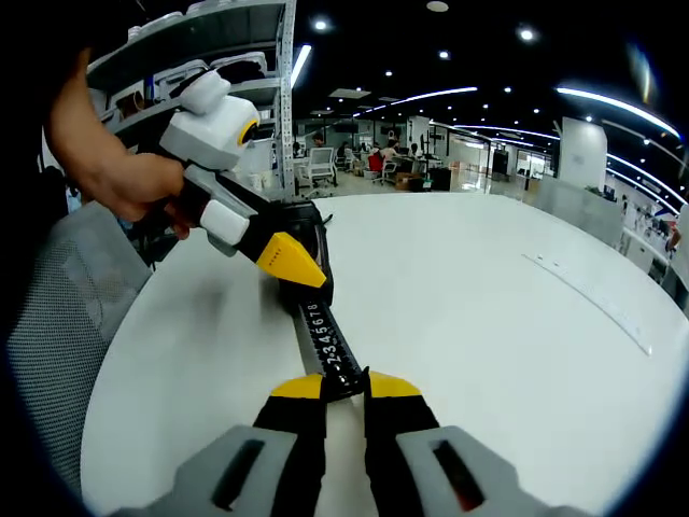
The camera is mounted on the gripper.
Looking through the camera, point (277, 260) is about 15.3 cm away.
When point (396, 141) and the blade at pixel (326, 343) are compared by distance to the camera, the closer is the blade at pixel (326, 343).
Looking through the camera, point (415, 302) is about 20.8 cm away.
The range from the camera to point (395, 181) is 417.1 cm.
